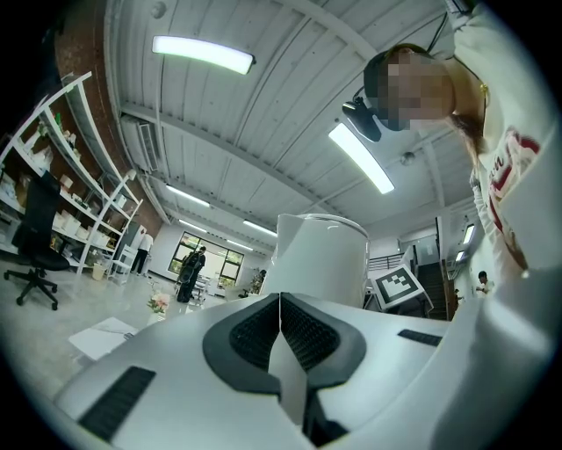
* **the spot at (283, 122) depth:** 154 centimeters
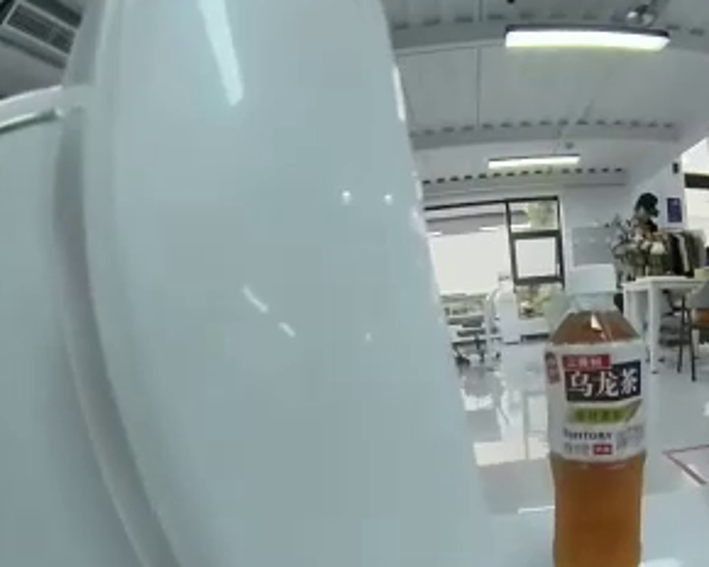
* **the spot at (519, 223) depth:** 513 centimeters
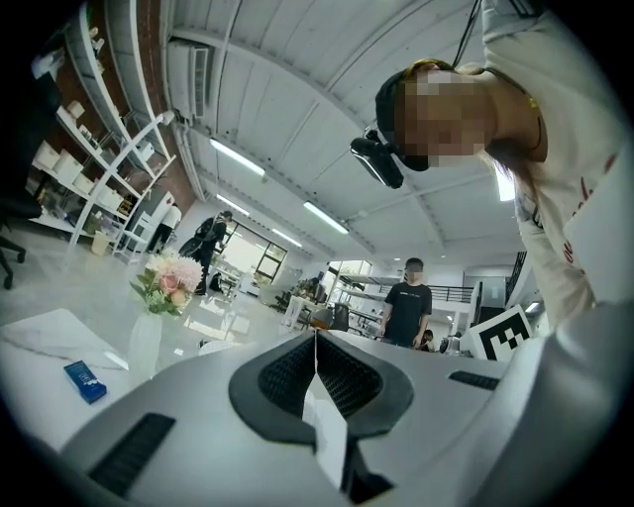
* **the spot at (282, 215) depth:** 474 centimeters
